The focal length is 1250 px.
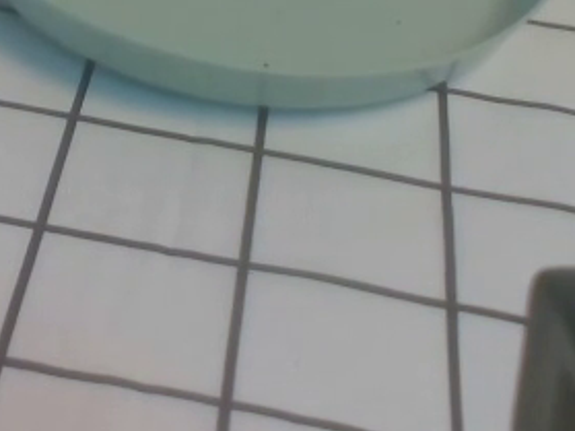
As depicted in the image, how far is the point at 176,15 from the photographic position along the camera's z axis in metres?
0.363

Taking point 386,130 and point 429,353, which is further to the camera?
point 386,130

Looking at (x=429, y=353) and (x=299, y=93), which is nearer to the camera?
(x=429, y=353)

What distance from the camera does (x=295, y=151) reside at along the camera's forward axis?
33.7cm

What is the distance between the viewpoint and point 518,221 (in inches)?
13.04

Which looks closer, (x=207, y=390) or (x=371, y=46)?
(x=207, y=390)

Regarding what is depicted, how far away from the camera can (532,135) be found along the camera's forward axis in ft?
1.171

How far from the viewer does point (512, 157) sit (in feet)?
1.146

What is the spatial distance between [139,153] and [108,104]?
0.021 meters

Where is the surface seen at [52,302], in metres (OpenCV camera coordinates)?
(-0.054, 0.020, 0.286)

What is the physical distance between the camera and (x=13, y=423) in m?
0.260

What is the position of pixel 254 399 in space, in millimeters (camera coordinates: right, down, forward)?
(-7, 40, 276)

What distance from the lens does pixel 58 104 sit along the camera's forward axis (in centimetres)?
33.4

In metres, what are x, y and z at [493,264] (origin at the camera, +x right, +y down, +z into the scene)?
(0.050, 0.012, 0.318)

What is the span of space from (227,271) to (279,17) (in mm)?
100

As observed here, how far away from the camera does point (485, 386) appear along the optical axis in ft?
0.949

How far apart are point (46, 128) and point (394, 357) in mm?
110

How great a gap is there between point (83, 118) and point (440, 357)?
113 millimetres

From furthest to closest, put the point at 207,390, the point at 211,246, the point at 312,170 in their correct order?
1. the point at 312,170
2. the point at 211,246
3. the point at 207,390

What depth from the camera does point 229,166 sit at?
0.329 meters

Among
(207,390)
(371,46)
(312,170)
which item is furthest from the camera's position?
(371,46)

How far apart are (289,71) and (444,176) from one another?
51mm

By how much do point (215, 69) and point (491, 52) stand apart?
98 mm
